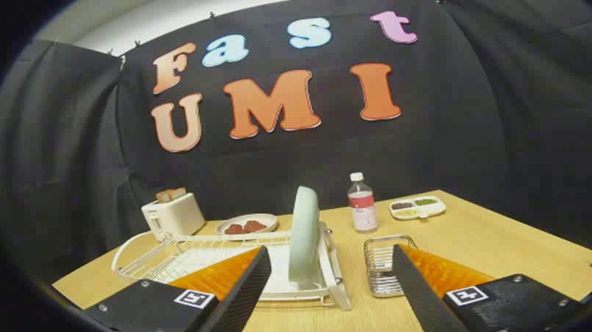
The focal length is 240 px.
how much further is point column 353, row 81 than point column 294, row 255 from the cam

Relative to the camera, point column 353, row 81 is deeper than point column 294, row 255 by 480 mm.

Please identify which of point column 364, row 196 and point column 141, row 85 is nearest the camera.

When point column 364, row 196 and point column 141, row 85 are compared by distance to the camera, the closer is point column 364, row 196.

How far from the camera would you say point column 408, row 106 is?

The range from the camera to point column 408, row 106 is 744 mm.

What's the z-distance of point column 242, row 63 from the camera?

Looking through the camera, point column 242, row 63 is about 781 mm away.

Distance of point column 391, row 69 from the lens?

In this image, the depth of point column 391, row 69 is roughly 734 mm.

Say how far point column 391, row 69 is from point column 141, row 85.

Measured point to point, point column 391, row 69 and point column 141, row 85 are 1013 mm apart.

